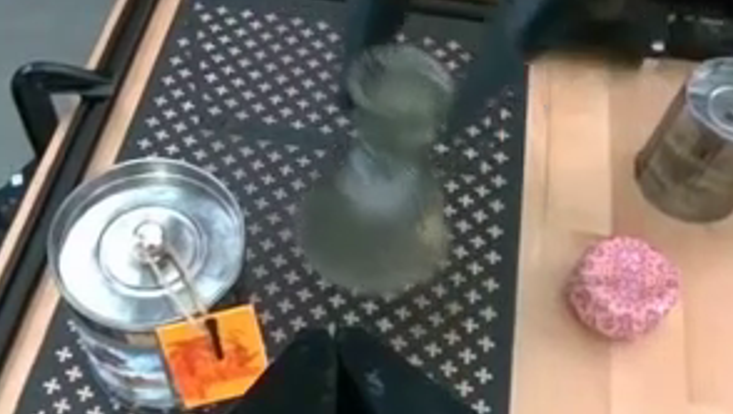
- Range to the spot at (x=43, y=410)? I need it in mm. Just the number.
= 345
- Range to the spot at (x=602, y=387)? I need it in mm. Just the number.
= 531
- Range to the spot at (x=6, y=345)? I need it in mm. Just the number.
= 487
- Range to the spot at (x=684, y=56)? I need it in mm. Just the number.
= 703
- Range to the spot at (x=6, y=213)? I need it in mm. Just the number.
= 909
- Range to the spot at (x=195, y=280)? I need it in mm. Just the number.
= 294
